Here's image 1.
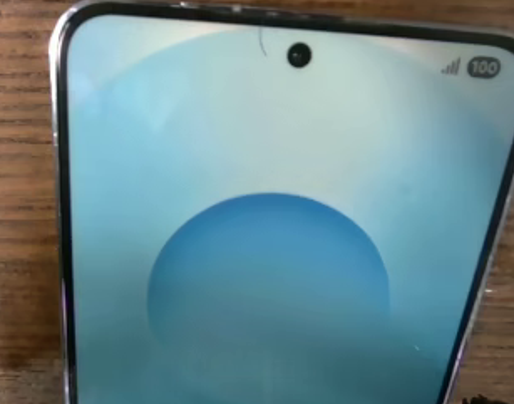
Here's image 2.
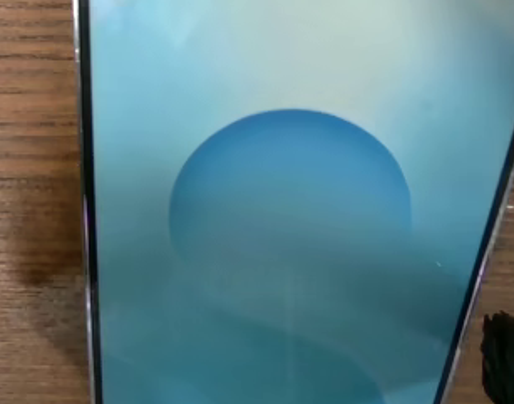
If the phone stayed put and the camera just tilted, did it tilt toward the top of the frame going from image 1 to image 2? no
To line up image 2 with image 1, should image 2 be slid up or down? down
